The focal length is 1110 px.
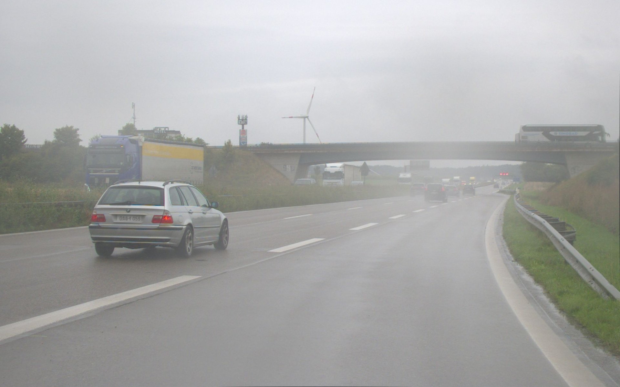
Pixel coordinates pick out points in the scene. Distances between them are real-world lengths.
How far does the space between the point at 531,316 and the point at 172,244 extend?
7.60m

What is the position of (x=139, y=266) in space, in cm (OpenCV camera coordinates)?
(-279, 126, 1828)

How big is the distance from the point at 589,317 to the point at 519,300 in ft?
6.55

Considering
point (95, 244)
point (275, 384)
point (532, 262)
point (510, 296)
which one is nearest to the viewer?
point (275, 384)

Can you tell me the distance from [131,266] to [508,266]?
6939mm

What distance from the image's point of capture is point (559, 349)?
10.5 m

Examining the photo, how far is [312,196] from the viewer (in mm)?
70754

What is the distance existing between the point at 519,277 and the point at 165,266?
19.2 ft

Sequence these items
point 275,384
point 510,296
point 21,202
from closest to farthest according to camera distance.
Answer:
1. point 275,384
2. point 510,296
3. point 21,202

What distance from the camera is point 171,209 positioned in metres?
19.0

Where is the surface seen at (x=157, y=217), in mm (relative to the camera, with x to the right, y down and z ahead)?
(-2520, 471, 18485)

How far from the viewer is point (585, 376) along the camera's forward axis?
29.7 ft

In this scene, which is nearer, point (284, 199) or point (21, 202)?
point (21, 202)

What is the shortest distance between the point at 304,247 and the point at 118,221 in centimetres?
663

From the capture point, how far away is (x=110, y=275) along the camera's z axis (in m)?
16.7

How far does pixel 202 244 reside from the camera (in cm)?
2082

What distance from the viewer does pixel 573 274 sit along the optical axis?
1809cm

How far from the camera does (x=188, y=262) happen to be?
1915 cm

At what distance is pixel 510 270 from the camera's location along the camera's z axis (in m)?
19.6

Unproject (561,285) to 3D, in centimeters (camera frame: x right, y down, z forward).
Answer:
(374, 141, 1632)

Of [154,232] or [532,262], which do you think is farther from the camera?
[532,262]

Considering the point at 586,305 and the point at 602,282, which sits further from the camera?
the point at 602,282

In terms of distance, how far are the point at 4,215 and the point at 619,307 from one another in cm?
1952
